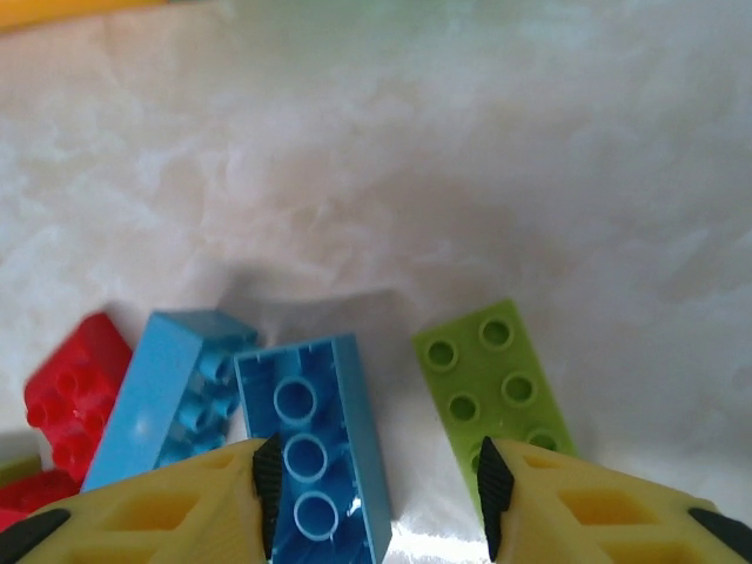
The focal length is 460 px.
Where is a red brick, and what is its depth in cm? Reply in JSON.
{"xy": [71, 382], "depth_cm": 15.4}
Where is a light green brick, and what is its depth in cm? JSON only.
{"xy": [494, 370], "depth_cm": 12.9}
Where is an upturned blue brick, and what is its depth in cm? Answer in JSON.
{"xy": [311, 448], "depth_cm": 13.4}
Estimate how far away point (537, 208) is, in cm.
13.7
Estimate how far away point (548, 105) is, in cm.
13.7
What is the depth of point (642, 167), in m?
0.130
